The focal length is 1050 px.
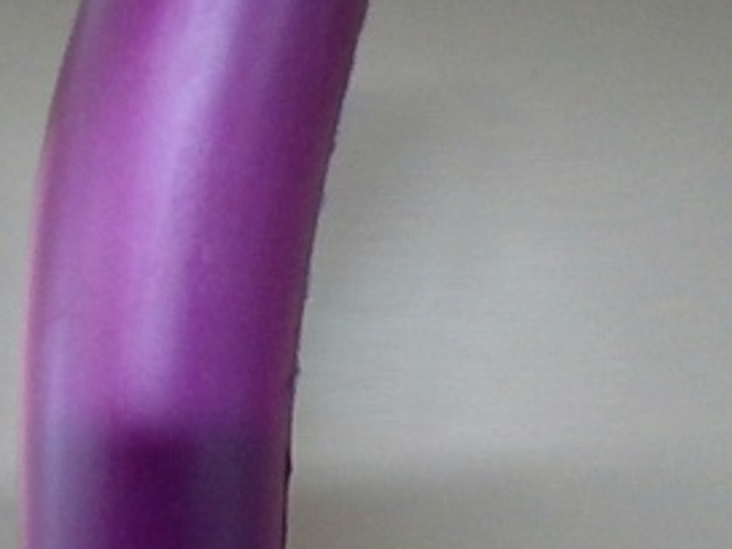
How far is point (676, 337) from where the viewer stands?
294 millimetres

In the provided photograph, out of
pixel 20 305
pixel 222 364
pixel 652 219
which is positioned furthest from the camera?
pixel 652 219

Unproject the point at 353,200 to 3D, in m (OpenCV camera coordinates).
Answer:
(-0.004, -0.020, 0.291)

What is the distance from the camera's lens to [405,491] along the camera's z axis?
0.281 m

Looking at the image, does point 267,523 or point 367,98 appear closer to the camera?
point 267,523

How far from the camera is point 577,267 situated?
0.294 metres

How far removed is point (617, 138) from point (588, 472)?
91 millimetres

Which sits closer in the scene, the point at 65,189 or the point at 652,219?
the point at 65,189

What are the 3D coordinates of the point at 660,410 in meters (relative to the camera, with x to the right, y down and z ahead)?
(0.078, 0.037, 0.291)

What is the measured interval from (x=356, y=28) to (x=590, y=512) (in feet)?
0.649

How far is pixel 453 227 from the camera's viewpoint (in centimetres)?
29.3

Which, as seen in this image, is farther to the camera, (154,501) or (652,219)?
(652,219)

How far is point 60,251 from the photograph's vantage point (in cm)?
11.5

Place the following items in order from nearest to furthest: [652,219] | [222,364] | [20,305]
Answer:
[222,364] → [20,305] → [652,219]

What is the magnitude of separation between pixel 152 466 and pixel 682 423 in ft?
0.682

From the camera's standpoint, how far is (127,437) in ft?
0.370

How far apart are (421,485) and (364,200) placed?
0.079m

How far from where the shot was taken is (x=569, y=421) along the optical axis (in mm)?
288

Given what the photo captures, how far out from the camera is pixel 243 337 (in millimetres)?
115

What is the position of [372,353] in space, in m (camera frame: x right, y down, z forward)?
(0.001, 0.022, 0.286)

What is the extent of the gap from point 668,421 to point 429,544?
0.072m

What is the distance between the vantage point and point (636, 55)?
30.4 centimetres
